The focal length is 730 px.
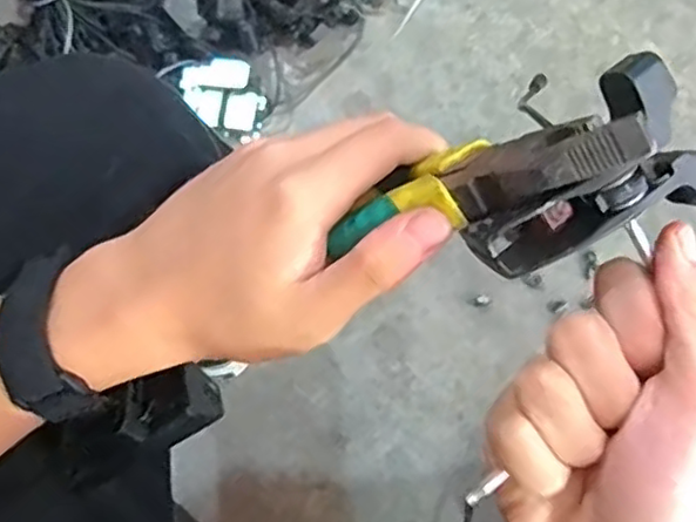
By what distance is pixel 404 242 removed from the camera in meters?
0.238

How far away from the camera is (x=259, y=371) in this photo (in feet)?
2.802

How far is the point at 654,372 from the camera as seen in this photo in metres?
0.222

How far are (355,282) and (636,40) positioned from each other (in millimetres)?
799

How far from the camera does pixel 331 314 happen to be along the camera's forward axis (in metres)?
0.251

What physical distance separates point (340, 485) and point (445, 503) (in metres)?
0.122

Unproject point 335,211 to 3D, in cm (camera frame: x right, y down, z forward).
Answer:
(-0.4, -1.7, 25.3)

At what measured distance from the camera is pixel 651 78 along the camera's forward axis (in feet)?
0.688

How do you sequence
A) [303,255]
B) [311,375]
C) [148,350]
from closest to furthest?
[303,255] → [148,350] → [311,375]

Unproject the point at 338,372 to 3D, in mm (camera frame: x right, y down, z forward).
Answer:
(-10, 129, 854)

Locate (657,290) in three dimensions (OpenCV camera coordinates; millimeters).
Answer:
(96, 9, 223)

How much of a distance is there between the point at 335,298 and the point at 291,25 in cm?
74.3

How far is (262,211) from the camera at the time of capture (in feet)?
0.820

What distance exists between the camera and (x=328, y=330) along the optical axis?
0.836 feet

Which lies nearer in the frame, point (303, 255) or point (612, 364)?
point (612, 364)

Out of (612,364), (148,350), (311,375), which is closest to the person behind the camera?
(612,364)

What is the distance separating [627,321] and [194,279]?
144 mm

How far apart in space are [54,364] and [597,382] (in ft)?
0.640

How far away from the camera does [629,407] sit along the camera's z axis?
21.7cm

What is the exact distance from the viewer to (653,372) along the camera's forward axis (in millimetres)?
222

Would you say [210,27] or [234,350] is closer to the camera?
[234,350]

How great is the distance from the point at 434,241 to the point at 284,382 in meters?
0.639
